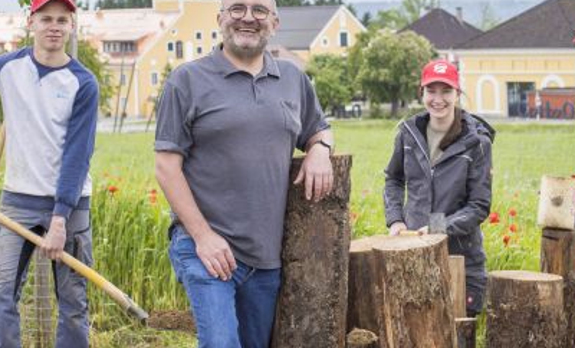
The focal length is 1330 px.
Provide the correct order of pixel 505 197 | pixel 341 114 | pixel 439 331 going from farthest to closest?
pixel 341 114
pixel 505 197
pixel 439 331

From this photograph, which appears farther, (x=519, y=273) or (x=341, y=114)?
(x=341, y=114)

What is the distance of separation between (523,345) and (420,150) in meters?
1.34

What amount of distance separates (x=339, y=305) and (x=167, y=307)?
3296 millimetres

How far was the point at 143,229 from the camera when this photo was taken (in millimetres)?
8476

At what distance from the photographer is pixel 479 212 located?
228 inches

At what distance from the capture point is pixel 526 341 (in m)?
4.82

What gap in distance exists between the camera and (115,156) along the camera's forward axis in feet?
87.4

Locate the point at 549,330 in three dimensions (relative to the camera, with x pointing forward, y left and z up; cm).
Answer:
(482, -96, -57)

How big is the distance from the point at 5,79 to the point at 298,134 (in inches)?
58.4

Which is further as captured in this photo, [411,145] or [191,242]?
[411,145]

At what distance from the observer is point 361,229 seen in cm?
815

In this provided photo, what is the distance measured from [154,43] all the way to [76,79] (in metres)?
73.8

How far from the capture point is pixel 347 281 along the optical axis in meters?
5.07

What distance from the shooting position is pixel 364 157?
1074 inches

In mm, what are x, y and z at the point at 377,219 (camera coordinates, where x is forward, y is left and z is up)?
(9139, -620, -313)

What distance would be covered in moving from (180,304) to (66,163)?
2626 mm

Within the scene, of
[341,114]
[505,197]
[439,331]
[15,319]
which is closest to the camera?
[439,331]

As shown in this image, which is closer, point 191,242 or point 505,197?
point 191,242

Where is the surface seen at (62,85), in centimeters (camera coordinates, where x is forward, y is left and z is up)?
(581, 98, 38)

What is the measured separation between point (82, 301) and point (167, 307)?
2.14 meters

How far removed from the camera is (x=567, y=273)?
17.9 ft

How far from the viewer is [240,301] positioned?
505cm
